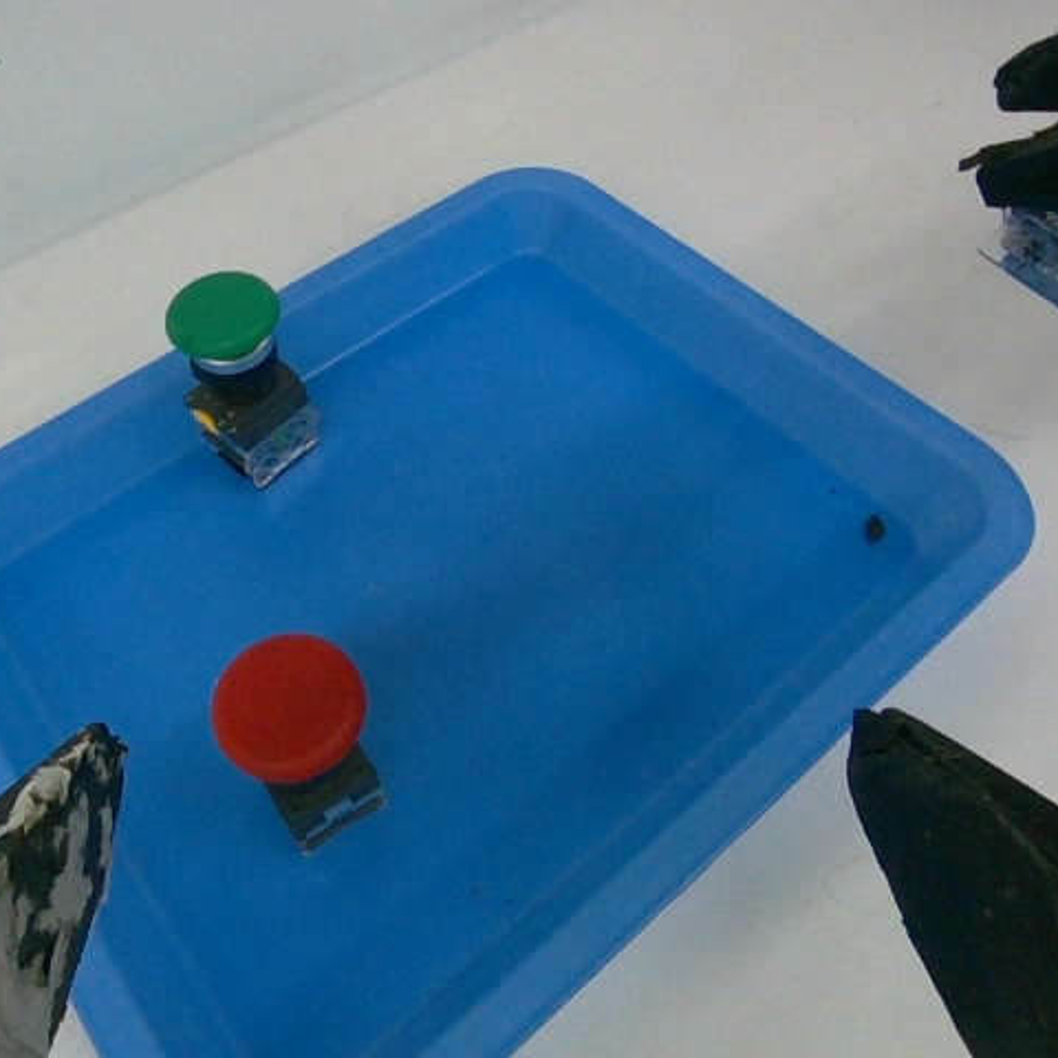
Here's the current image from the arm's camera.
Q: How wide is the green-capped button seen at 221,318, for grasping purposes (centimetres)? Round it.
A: Probably around 4 centimetres.
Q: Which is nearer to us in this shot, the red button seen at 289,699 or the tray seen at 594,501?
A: The red button is in front.
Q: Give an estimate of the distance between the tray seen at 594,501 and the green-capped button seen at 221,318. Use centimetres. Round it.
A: Straight line: 15 centimetres.
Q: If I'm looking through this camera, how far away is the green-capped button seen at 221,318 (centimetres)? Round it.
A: 29 centimetres, roughly.
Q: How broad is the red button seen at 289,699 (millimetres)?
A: I'd say 37 millimetres.
